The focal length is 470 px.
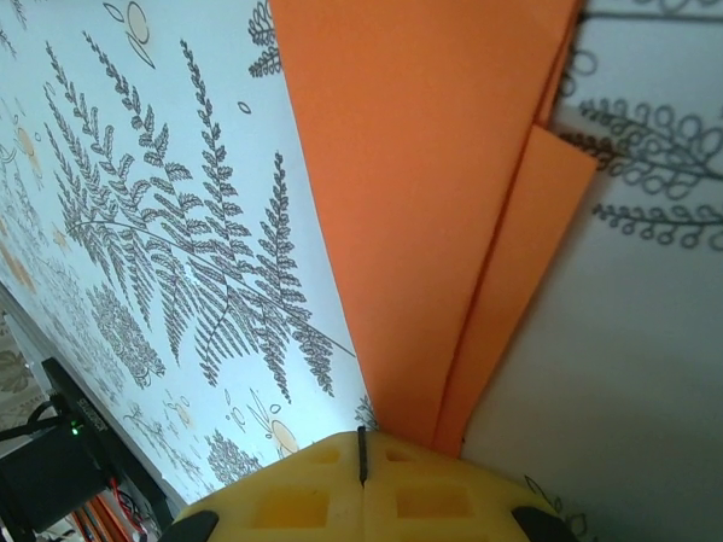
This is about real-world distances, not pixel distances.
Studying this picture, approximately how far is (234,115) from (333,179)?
0.079ft

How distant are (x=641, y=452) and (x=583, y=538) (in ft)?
0.068

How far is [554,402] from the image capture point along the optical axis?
2.34 inches

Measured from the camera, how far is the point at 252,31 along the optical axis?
0.228 feet

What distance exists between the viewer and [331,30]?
0.060 m

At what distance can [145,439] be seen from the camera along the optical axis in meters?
0.268

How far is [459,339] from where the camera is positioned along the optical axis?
0.067 m

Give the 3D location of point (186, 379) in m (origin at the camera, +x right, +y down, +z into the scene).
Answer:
(-0.061, 0.038, 0.163)

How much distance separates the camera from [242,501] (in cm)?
6.4

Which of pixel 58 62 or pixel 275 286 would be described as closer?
pixel 275 286

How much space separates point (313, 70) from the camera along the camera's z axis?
66mm

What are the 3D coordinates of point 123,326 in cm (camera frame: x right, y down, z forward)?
(-9.8, 2.3, 19.3)

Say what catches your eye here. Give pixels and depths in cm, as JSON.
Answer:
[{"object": "paper", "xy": [429, 168], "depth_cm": 6.0}]

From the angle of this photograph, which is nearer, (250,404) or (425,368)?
(425,368)

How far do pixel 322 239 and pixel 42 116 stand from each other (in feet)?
0.435

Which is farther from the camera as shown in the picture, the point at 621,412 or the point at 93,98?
the point at 93,98

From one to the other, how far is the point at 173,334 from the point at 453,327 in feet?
0.374

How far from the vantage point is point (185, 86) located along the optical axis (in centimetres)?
8.8
